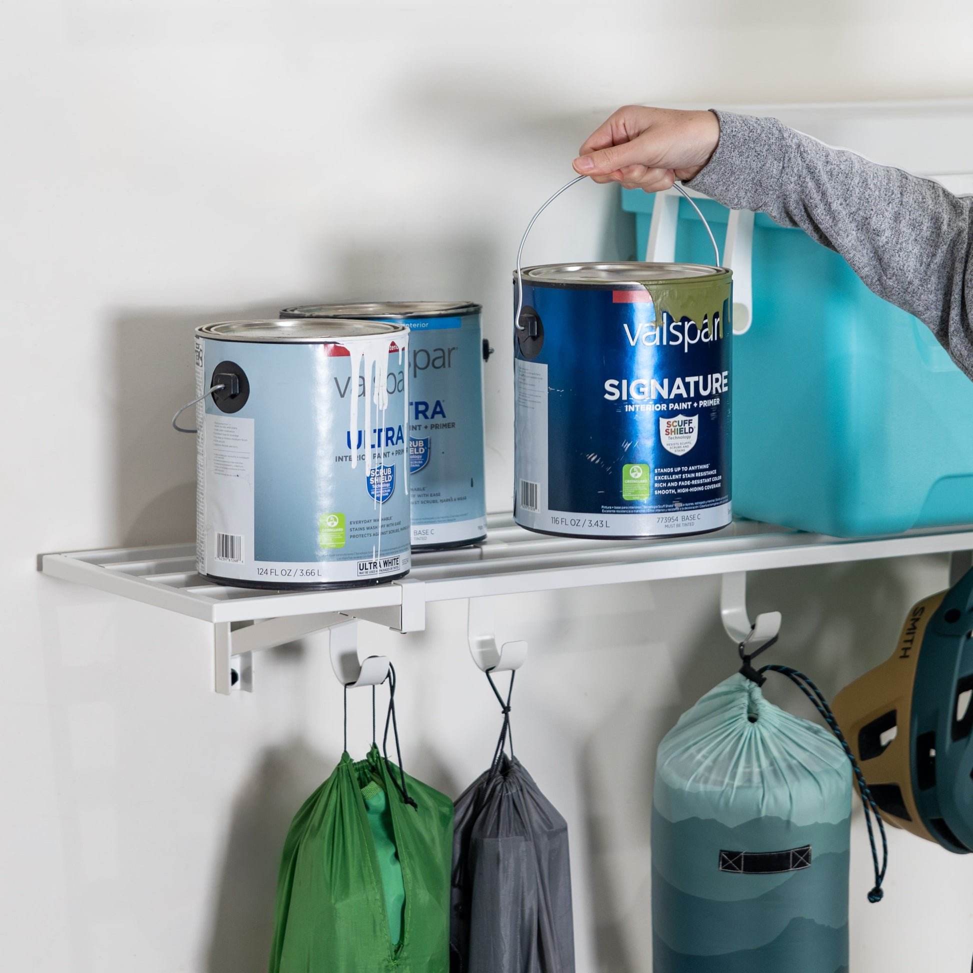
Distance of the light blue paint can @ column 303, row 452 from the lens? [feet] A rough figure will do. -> 5
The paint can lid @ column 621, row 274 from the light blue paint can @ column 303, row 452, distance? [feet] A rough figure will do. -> 1
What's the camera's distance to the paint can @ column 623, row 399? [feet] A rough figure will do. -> 5
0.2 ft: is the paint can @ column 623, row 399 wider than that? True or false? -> True.
